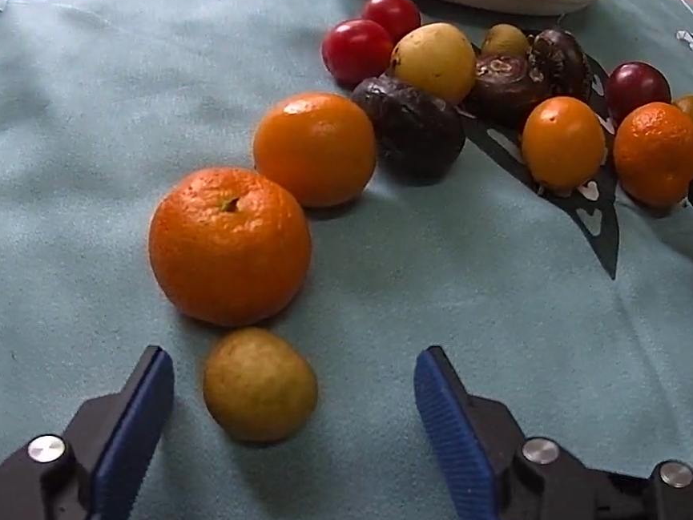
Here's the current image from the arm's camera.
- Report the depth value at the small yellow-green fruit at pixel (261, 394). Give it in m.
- It's roughly 0.105 metres from the lens.
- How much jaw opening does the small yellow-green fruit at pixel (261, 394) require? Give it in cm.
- Something like 2.9 centimetres.
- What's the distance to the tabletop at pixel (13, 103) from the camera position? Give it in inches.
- Estimated at 7.3 inches.
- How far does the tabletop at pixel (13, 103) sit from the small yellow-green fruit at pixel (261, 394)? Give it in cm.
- It's about 16.6 centimetres.
